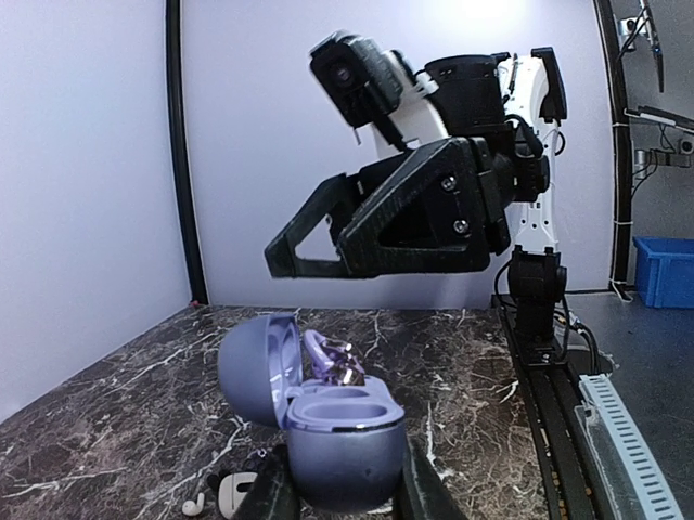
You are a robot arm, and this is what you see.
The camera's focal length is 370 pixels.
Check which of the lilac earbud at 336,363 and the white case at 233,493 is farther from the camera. the white case
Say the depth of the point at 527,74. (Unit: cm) about 36.6 centimetres
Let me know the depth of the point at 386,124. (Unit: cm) about 20.3 centimetres
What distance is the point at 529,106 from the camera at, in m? about 0.332 metres
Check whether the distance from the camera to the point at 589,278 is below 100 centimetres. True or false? true
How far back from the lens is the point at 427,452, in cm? about 33.9 centimetres
